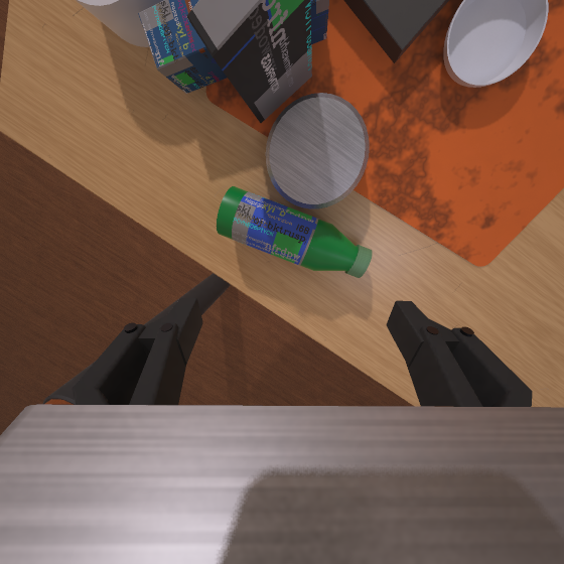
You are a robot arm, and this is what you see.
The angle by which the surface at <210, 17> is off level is 0°.
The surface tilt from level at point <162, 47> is 0°.
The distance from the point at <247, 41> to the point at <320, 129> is 7.9 cm.
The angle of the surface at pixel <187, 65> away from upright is 0°.
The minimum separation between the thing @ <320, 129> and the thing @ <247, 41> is 1.4 cm.
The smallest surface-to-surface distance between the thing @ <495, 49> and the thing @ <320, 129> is 7.2 cm.
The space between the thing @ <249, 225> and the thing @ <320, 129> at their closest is 0.4 cm.
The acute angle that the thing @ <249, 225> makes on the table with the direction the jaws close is 19°.
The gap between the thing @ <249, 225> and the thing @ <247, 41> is 5.9 cm.
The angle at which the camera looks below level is 68°.
